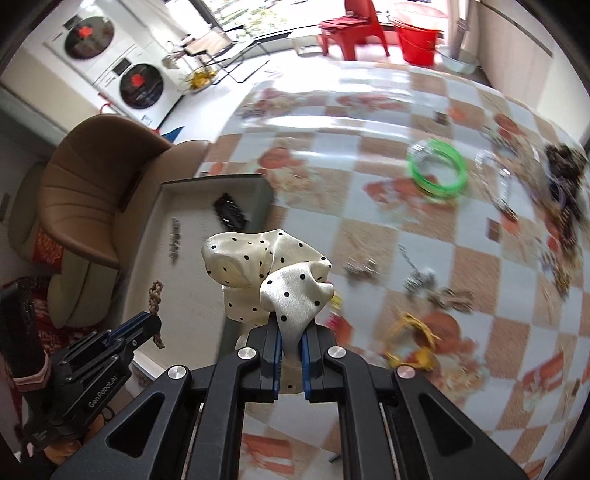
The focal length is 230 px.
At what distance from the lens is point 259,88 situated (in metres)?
0.383

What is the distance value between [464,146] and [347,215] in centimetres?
20.3

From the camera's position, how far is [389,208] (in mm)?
232

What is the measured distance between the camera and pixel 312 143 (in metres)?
0.293

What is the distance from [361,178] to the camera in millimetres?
254

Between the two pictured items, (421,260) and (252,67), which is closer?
(421,260)

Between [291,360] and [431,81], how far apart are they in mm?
448

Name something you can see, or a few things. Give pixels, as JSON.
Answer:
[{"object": "desk", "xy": [481, 403]}, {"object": "green plastic bangle", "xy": [437, 171]}]

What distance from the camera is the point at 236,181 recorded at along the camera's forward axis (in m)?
0.285

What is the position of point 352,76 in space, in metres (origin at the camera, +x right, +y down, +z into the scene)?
(0.114, -0.315, 0.304)

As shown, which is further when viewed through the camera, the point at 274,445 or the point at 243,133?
the point at 243,133

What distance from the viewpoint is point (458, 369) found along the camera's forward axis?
0.516ft

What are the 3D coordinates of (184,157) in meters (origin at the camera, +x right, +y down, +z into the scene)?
(-0.322, -0.291, 0.605)

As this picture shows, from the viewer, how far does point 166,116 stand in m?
1.763

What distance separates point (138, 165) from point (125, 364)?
860 mm

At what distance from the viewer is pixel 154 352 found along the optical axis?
0.919ft

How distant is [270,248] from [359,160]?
0.212 metres
